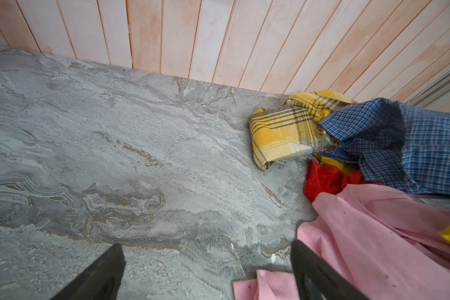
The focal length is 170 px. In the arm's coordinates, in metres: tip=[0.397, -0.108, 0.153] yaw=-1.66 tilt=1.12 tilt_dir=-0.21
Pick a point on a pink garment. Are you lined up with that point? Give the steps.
Pink garment: pixel (372, 234)
Going straight down, the gripper lands at: (179, 272)
Error right in the image ≈ 0.213 m
Error up in the image ≈ 0.030 m
Image right, in the arm's axes = (cos(yaw), sin(yaw)) = (cos(-1.66), sin(-1.66)) = (-0.089, -0.996)
Image up, in the arm's axes = (-sin(yaw), cos(yaw)) = (0.996, -0.089)
Move = error right × image right + error up × image up = 0.213 × (-0.089, -0.996) + 0.030 × (0.996, -0.089) = (0.011, -0.215) m
New position = tip + move = (0.397, -0.108) + (0.011, -0.215) = (0.408, -0.323) m
Distance to move = √(0.011² + (-0.215)²) = 0.215 m
Lined up (within 0.02 m)? 0.215 ≥ 0.02, so no
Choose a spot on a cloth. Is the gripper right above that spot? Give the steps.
Cloth: pixel (287, 136)
Going straight down, the gripper lands at: (179, 272)
Error right in the image ≈ 0.171 m
Error up in the image ≈ 0.188 m
Image right, in the arm's axes = (cos(yaw), sin(yaw)) = (cos(-1.66), sin(-1.66)) = (-0.089, -0.996)
Image up, in the arm's axes = (-sin(yaw), cos(yaw)) = (0.996, -0.089)
Move = error right × image right + error up × image up = 0.171 × (-0.089, -0.996) + 0.188 × (0.996, -0.089) = (0.172, -0.187) m
New position = tip + move = (0.397, -0.108) + (0.172, -0.187) = (0.569, -0.295) m
Distance to move = √(0.172² + (-0.187)²) = 0.254 m
Lined up (within 0.02 m)? 0.254 ≥ 0.02, so no
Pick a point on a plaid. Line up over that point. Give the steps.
Plaid: pixel (396, 138)
Going straight down, the gripper lands at: (179, 272)
Error right in the image ≈ 0.286 m
Error up in the image ≈ 0.145 m
Image right, in the arm's axes = (cos(yaw), sin(yaw)) = (cos(-1.66), sin(-1.66)) = (-0.089, -0.996)
Image up, in the arm's axes = (-sin(yaw), cos(yaw)) = (0.996, -0.089)
Move = error right × image right + error up × image up = 0.286 × (-0.089, -0.996) + 0.145 × (0.996, -0.089) = (0.119, -0.298) m
New position = tip + move = (0.397, -0.108) + (0.119, -0.298) = (0.516, -0.406) m
Distance to move = √(0.119² + (-0.298)²) = 0.321 m
Lined up before the move (within 0.02 m)? 0.321 ≥ 0.02, so no
